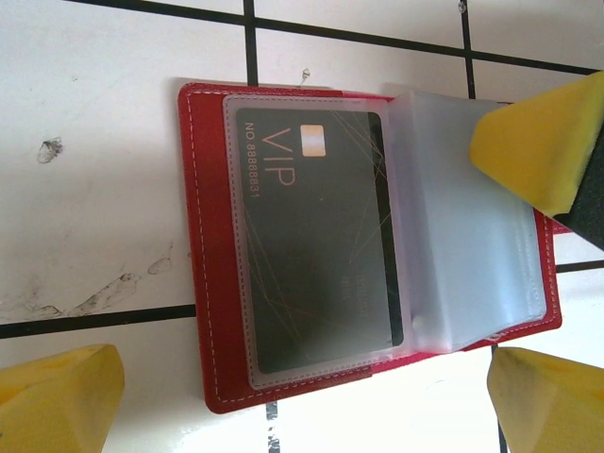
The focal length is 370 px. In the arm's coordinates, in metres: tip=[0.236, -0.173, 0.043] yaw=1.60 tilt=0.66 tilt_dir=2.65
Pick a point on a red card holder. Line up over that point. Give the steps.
Red card holder: pixel (229, 392)
Going straight down, the gripper lands at: (273, 343)
Offset right in the image: about -0.013 m
Offset up in the image: about -0.016 m
Image right, in the arm's axes = (cos(yaw), sin(yaw)) = (cos(1.60), sin(1.60)) = (-0.029, 1.000)
Image up, in the arm's axes = (-sin(yaw), cos(yaw)) = (-1.000, -0.029)
Move = offset right * image right + offset up * image up = -0.013 * (-0.029, 1.000) + (-0.016) * (-1.000, -0.029) = (0.016, -0.013) m
Goal = tip + move = (0.236, -0.173) + (0.016, -0.013) = (0.252, -0.186) m
Distance to move = sqrt(0.016^2 + (-0.013)^2) = 0.021 m
Lined up to begin with (within 0.02 m)? 0.021 >= 0.02, so no
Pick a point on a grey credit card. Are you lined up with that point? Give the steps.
Grey credit card: pixel (324, 301)
Going straight down, the gripper lands at: (273, 343)
Offset right in the image: about 0.017 m
Offset up in the image: about 0.012 m
Image right, in the arm's axes = (cos(yaw), sin(yaw)) = (cos(1.60), sin(1.60)) = (-0.029, 1.000)
Image up, in the arm's axes = (-sin(yaw), cos(yaw)) = (-1.000, -0.029)
Move = offset right * image right + offset up * image up = 0.017 * (-0.029, 1.000) + 0.012 * (-1.000, -0.029) = (-0.012, 0.017) m
Goal = tip + move = (0.236, -0.173) + (-0.012, 0.017) = (0.224, -0.156) m
Distance to move = sqrt((-0.012)^2 + 0.017^2) = 0.021 m
Lined up (within 0.02 m)? 0.021 >= 0.02, so no
